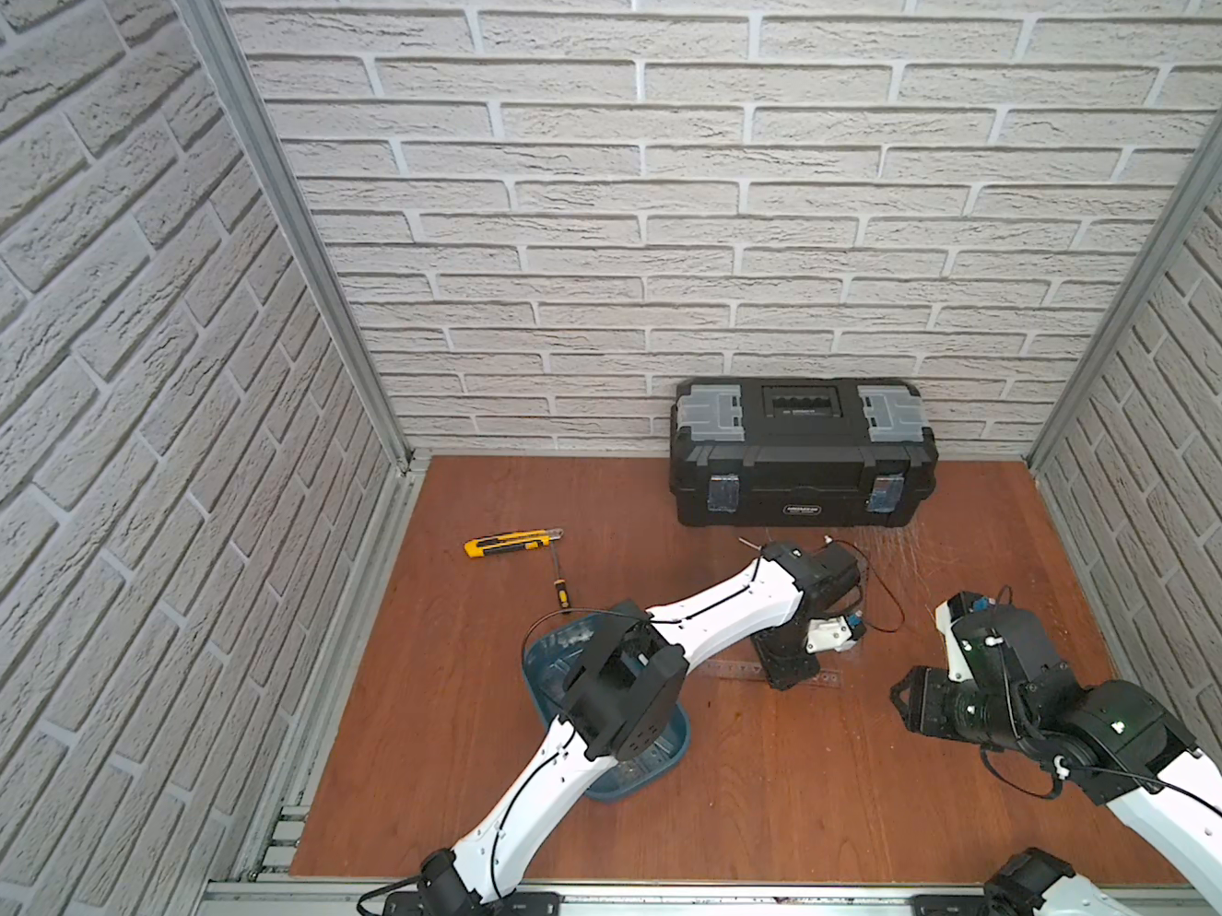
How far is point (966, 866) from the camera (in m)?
0.807
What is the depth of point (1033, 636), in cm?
54.4
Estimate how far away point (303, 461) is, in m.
0.957
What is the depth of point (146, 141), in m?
0.669
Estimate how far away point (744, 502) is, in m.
1.047
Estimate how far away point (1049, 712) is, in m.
0.534
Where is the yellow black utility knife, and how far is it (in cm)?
(517, 539), 110.7 cm
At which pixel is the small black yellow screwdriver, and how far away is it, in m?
(564, 597), 1.022 m
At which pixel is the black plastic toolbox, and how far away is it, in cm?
(793, 451), 99.5 cm
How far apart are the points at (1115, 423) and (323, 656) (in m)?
1.288
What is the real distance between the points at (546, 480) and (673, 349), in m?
0.325
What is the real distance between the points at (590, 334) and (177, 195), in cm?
53.1
